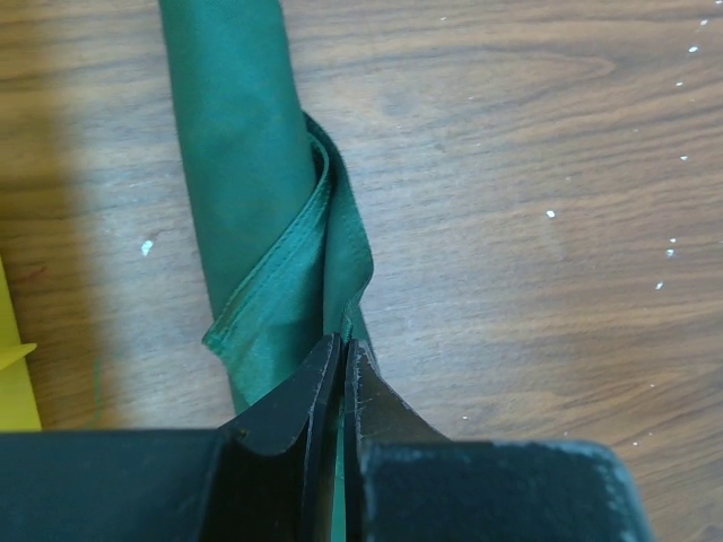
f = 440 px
### How far does point 319,139 lie from the point of view of this shot?
A. 188 mm B. 284 mm C. 430 mm
A

### Which of point 303,289 and point 473,411 is the camera farther from?
A. point 473,411 B. point 303,289
A

### Measure how far point 471,149 and point 664,256 are from each other.
A. 134 mm B. 95 mm
A

### Give an estimate of the distance between point 473,411 and point 554,329.
A. 127 mm B. 62 mm
B

